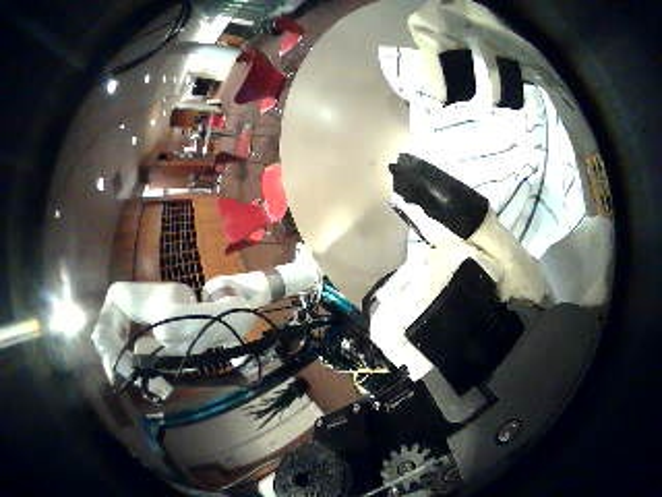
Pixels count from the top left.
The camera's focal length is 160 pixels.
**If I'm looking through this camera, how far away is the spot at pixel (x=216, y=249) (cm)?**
285.0cm.

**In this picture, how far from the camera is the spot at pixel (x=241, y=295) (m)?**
0.322m.

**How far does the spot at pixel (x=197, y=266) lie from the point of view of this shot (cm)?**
243.6cm.

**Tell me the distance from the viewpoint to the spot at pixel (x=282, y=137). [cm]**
42.8cm.

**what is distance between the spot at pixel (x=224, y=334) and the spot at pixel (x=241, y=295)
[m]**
0.102m.

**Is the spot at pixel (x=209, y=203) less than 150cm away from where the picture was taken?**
No.

